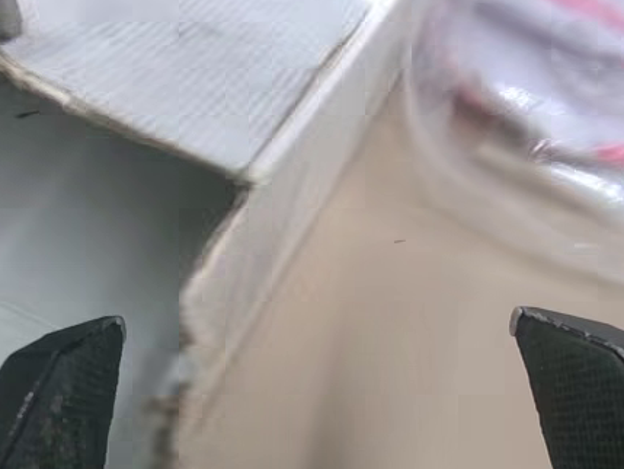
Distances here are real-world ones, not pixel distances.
1. Report the point-to-point distance between the point at (352, 344) and the point at (125, 61).
0.114 metres
2. Does the gap between the lens and the point at (255, 143) exceed 0.2 metres? Answer yes or no.
No
3. From the camera, how far is the point at (28, 258)?
0.176 metres
4. Compare the point at (396, 450) with the point at (13, 459): which one is closer to the camera?
The point at (13, 459)
5. Which is closer to where the photo was taken from, the point at (549, 421) or the point at (352, 344)?
The point at (549, 421)
